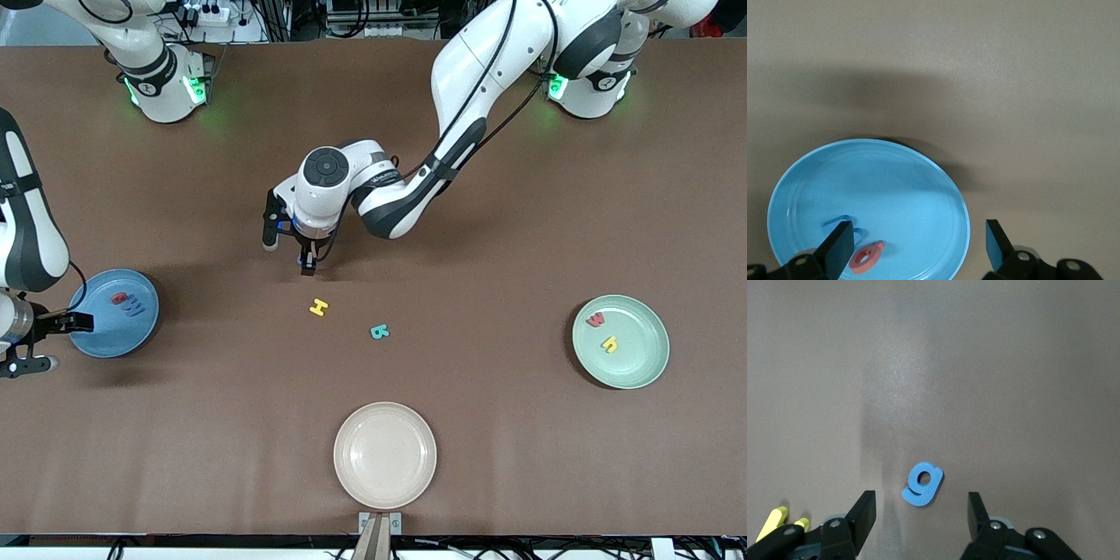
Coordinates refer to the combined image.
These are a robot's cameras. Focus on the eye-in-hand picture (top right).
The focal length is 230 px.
(1) Still short of the blue plate at <892, 186> after the jaws advance 0.1 metres straight ahead?
1) No
2) Yes
Solution: 1)
(2) To aim straight at the blue plate at <892, 186>, how far up or down in the tool frame should the gripper travel, in metres?
Solution: Up by 0.005 metres.
(3) The blue plate at <892, 186> left of the gripper?
1) Yes
2) No
Solution: 1)
